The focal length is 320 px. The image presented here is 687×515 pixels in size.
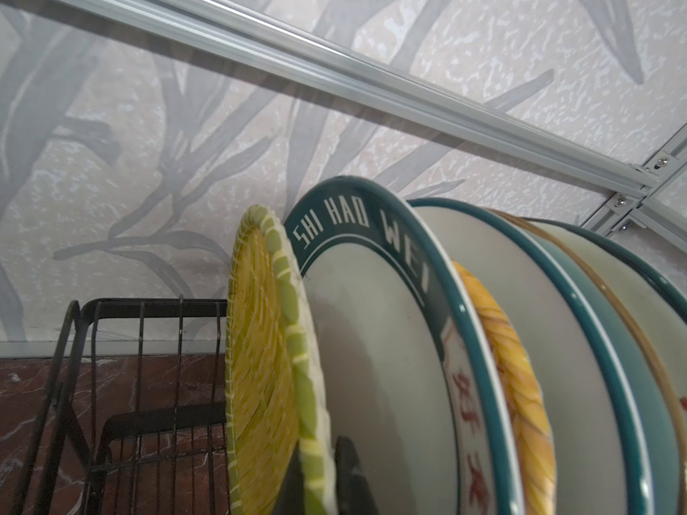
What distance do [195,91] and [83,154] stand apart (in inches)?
4.66

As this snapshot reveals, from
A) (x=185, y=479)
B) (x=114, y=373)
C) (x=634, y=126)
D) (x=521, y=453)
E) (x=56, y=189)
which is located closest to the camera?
(x=521, y=453)

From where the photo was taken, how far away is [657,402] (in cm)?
10.1

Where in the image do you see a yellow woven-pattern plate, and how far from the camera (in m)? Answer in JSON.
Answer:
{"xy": [261, 358], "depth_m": 0.171}

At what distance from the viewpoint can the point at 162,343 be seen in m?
0.441

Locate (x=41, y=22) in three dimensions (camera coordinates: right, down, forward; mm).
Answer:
(-216, -157, 218)

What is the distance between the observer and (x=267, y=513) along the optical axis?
0.150 m

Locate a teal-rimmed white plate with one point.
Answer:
[373, 358]

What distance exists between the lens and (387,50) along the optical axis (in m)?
0.306

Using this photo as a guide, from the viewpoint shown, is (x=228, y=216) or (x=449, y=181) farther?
(x=449, y=181)

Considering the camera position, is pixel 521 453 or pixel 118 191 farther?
pixel 118 191

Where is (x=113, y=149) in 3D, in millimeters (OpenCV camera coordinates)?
(-214, -93, 284)

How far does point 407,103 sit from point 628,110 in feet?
1.095

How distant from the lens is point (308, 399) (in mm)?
68

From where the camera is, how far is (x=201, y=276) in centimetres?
41.2

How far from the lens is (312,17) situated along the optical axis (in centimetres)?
27.0

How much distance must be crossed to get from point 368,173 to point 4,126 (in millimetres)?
341

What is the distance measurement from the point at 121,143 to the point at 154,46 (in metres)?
0.087

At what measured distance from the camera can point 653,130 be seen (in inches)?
18.68
